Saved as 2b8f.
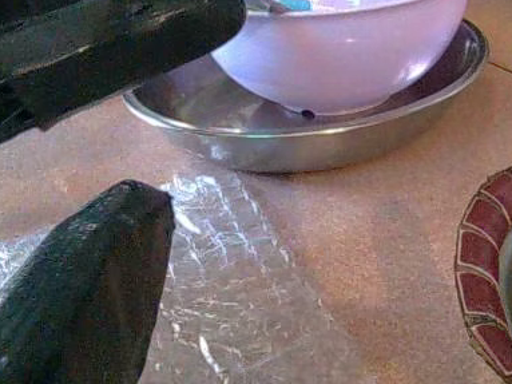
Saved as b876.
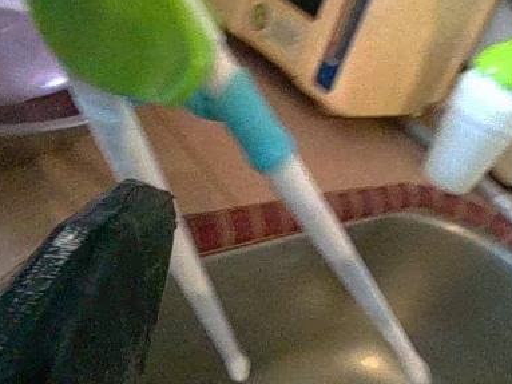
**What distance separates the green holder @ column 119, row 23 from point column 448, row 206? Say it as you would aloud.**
thirty-one centimetres

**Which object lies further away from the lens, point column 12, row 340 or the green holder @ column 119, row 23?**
the green holder @ column 119, row 23

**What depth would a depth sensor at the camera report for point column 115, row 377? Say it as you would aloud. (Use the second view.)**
eight centimetres

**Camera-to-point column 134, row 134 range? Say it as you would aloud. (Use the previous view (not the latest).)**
thirty centimetres

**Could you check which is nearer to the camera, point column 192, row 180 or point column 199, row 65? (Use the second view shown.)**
point column 199, row 65

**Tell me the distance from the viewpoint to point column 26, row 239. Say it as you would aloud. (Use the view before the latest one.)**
twenty-four centimetres

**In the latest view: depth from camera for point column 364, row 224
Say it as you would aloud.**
thirty-three centimetres

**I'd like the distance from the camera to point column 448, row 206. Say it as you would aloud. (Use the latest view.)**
thirty-six centimetres

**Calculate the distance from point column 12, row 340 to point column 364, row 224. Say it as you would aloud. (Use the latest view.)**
twenty-eight centimetres

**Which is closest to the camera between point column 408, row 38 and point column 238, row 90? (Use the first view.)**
point column 408, row 38

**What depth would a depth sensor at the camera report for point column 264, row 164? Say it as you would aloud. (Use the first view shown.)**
twenty-three centimetres

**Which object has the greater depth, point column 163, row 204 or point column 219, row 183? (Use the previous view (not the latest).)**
point column 219, row 183

